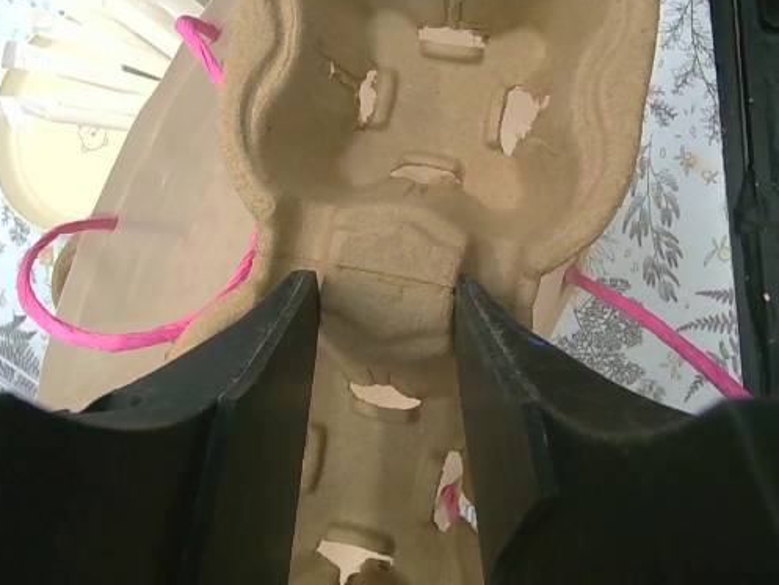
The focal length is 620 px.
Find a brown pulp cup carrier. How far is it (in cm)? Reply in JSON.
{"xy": [439, 60], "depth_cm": 17.9}
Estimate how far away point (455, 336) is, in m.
0.14
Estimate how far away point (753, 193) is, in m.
0.39
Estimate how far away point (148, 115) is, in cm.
20.7
